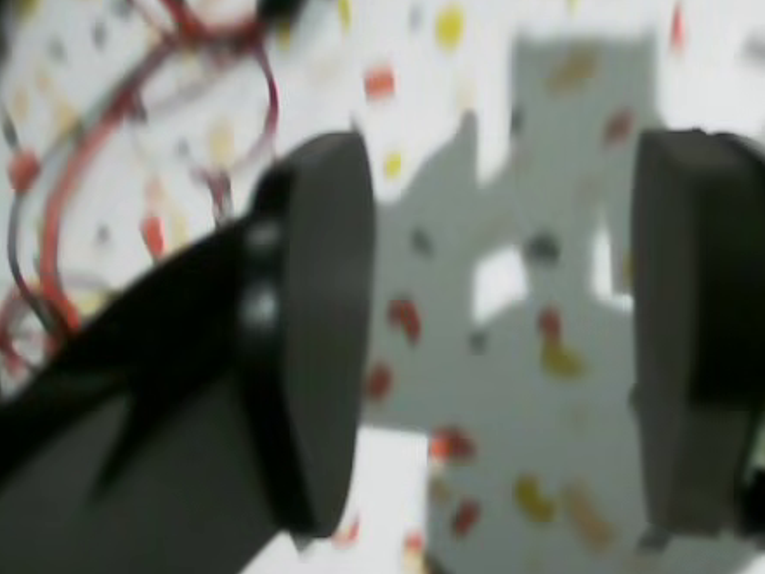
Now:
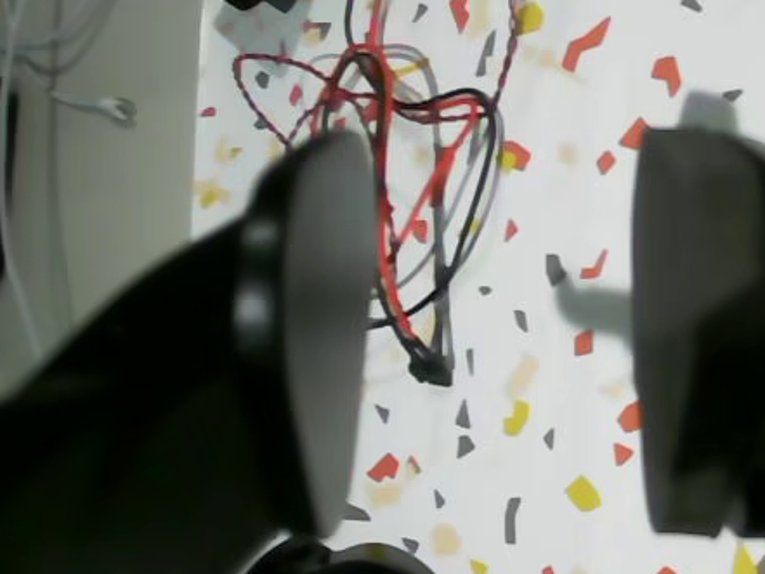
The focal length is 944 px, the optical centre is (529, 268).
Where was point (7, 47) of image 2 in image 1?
out of view
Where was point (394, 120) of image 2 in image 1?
hidden
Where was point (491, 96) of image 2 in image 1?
hidden
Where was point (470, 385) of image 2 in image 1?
out of view
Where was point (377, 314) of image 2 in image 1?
out of view
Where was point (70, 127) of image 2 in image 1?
out of view
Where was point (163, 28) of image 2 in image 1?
out of view
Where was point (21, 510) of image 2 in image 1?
on the gripper
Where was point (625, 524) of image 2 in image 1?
out of view
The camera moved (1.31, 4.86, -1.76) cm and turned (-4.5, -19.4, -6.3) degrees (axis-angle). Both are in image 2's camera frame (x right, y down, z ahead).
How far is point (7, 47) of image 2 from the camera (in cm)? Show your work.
Same point in image 1: out of view, so can't triangulate
Estimated depth ≈ 59.5 cm
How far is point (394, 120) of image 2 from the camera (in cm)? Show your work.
Same point in image 1: hidden, so can't triangulate
Estimated depth ≈ 34.5 cm
